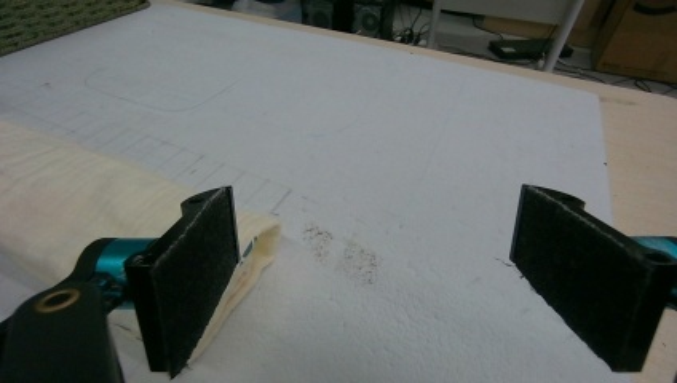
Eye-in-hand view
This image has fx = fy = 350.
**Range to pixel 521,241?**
0.097 meters.

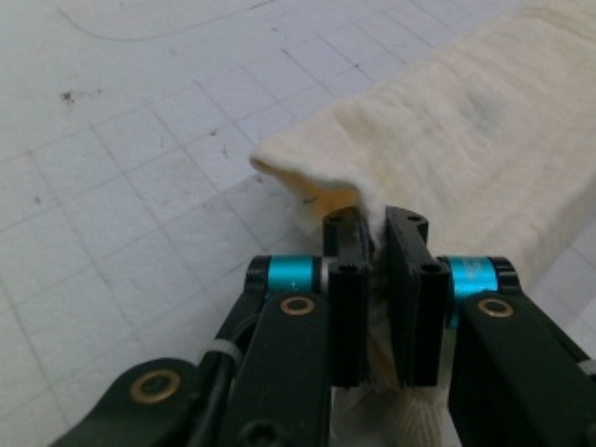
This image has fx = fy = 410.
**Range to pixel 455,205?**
0.119 meters.

